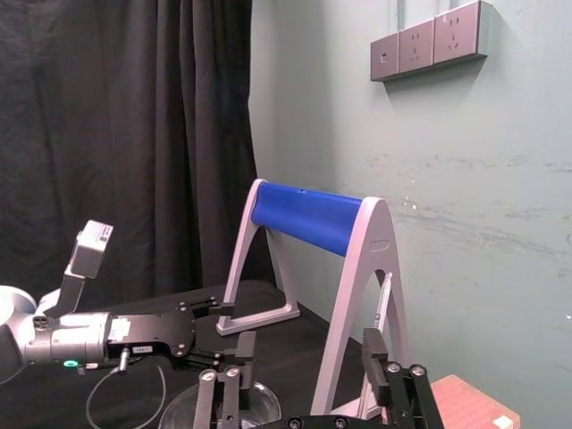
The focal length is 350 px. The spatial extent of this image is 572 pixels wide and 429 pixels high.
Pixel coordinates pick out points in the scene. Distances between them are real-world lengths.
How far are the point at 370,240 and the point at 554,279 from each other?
40.1 cm

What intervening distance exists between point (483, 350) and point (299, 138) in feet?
2.636

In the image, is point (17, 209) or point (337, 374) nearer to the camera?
point (337, 374)

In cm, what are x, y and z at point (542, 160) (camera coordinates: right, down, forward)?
(41.0, -9.7, 56.4)

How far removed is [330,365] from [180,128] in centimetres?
90.3

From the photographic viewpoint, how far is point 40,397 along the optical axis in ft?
1.551

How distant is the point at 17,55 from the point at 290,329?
3.840 feet

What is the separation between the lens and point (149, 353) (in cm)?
40.3

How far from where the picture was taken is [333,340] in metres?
0.381

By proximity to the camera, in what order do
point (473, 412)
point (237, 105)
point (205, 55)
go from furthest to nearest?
point (237, 105)
point (205, 55)
point (473, 412)

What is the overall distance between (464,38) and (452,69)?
7.1 centimetres

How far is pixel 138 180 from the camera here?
44.89 inches

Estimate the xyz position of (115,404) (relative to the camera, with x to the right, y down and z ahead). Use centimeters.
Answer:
(-22.7, 24.1, 45.5)

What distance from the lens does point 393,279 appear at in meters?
0.411

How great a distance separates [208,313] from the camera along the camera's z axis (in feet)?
1.531

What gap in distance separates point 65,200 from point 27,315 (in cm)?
91.8

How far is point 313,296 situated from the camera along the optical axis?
122.5cm

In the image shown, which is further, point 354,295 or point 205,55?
point 205,55

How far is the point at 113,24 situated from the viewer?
1099 mm

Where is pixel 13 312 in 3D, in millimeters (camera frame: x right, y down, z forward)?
(-293, 98, 371)

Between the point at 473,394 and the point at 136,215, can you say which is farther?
the point at 136,215

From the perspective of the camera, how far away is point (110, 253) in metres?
1.194

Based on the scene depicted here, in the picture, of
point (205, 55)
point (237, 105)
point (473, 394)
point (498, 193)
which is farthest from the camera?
point (237, 105)
